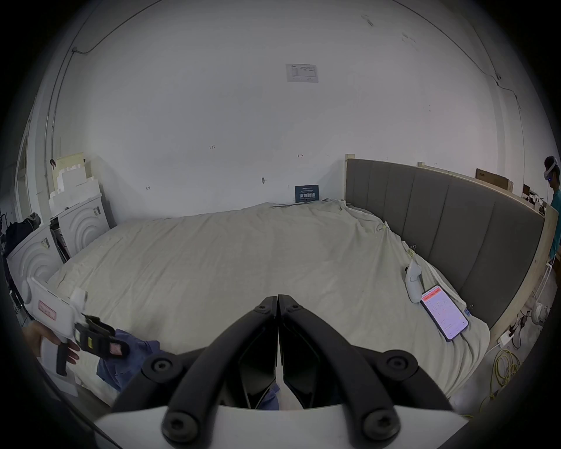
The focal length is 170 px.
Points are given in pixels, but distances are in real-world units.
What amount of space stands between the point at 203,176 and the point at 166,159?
35.3 cm

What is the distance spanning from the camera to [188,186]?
111.9 cm

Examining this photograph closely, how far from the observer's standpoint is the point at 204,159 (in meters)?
1.053

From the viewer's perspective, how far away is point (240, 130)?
1.000 meters

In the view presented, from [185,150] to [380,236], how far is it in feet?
4.311

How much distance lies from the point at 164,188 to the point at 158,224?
1.027ft

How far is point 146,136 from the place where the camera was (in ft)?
2.997

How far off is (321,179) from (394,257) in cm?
83.9

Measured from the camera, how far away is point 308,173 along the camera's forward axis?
1155 millimetres

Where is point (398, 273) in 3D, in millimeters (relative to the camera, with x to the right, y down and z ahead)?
(358, 147, 410)

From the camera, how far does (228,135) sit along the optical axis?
1006mm

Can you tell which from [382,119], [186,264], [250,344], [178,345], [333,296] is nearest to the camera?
[250,344]

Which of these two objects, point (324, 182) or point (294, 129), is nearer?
point (294, 129)

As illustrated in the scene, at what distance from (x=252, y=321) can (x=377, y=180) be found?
2.695 ft

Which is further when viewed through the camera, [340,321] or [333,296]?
[333,296]

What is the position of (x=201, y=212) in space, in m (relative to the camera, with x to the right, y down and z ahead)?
(-0.619, -0.099, 1.201)

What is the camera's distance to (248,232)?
2.485 ft

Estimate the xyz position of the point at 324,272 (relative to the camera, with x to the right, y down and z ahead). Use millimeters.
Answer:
(130, 141, 471)

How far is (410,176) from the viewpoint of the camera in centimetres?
47.2

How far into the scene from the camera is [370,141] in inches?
42.13

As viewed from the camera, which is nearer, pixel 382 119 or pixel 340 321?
pixel 340 321

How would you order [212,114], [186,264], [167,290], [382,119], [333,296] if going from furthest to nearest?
1. [382,119]
2. [212,114]
3. [186,264]
4. [167,290]
5. [333,296]

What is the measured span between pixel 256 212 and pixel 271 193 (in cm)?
24.7
